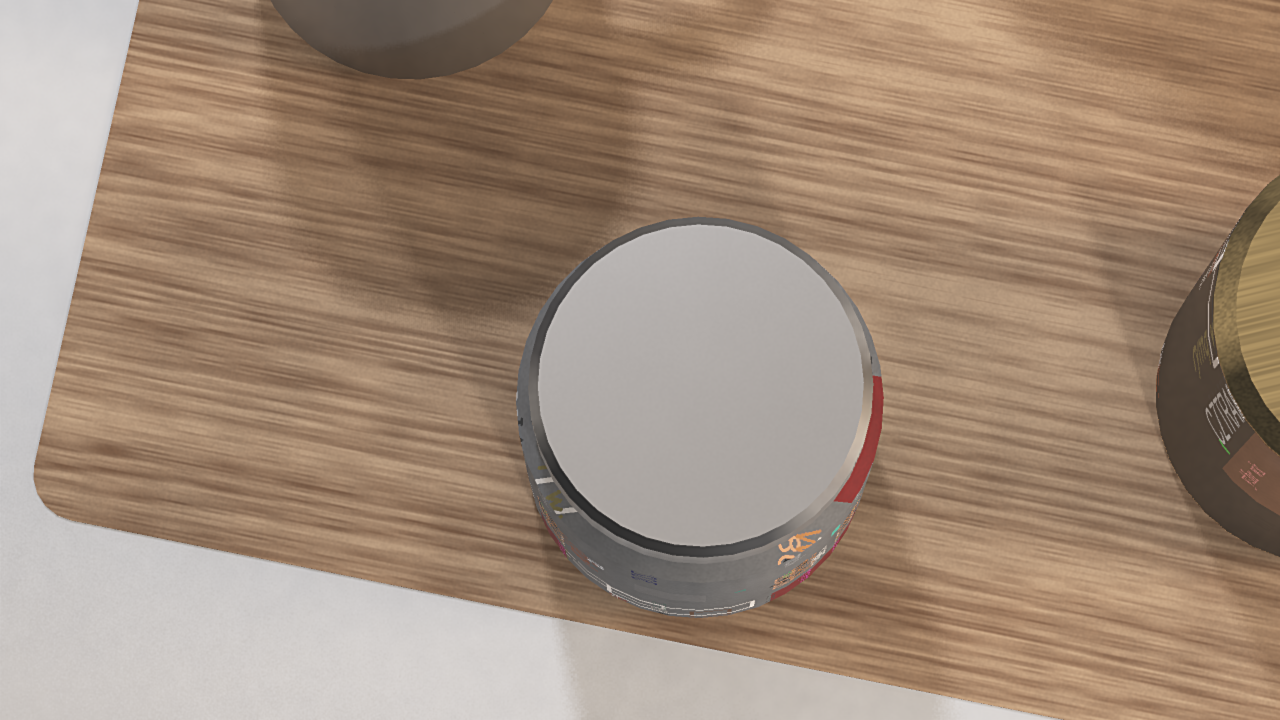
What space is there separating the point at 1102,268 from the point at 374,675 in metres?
0.18

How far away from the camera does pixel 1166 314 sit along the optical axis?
3.200ft

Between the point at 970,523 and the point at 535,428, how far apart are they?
0.431 ft

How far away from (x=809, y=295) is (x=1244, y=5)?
16.1cm

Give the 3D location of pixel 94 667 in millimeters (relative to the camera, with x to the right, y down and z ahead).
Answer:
(-119, 67, 964)

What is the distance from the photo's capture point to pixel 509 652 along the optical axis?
965 mm

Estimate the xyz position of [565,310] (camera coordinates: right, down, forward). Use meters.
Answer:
(-0.015, -0.010, 0.880)

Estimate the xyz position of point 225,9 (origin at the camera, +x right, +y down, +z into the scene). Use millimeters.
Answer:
(-93, -79, 988)

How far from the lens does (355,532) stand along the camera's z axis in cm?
96.8

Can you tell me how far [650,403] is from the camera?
87.7cm

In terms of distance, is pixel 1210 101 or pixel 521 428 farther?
pixel 1210 101

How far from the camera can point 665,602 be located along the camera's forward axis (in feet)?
3.07

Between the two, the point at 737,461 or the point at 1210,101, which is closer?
the point at 737,461

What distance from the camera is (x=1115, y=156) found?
981mm

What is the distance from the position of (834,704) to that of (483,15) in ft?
0.55

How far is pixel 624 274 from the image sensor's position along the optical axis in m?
0.88

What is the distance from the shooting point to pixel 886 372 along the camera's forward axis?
3.194 ft

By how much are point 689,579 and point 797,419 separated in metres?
0.04

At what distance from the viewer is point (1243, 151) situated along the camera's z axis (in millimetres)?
981

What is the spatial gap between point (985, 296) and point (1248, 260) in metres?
0.12
